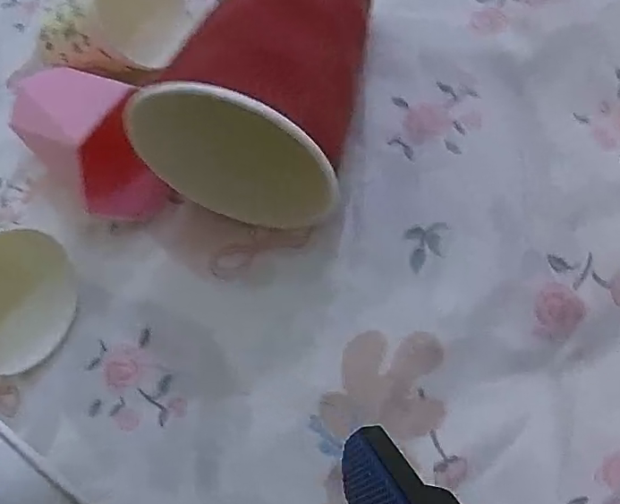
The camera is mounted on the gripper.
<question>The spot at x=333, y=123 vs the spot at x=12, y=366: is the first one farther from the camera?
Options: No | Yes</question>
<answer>No</answer>
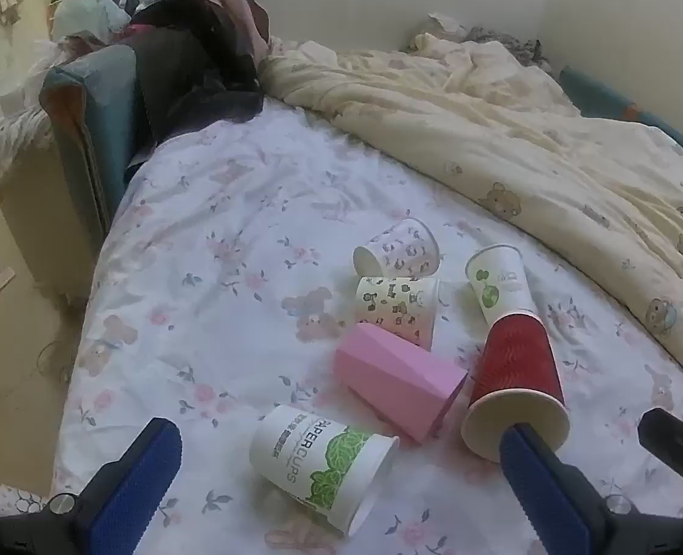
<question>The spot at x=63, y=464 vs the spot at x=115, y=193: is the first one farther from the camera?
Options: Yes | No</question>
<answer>No</answer>
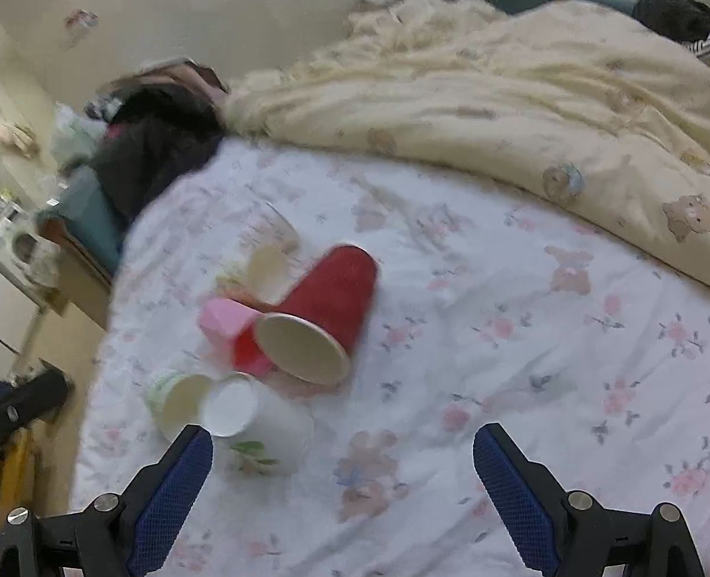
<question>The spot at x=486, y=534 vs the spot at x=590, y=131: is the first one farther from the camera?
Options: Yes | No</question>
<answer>No</answer>
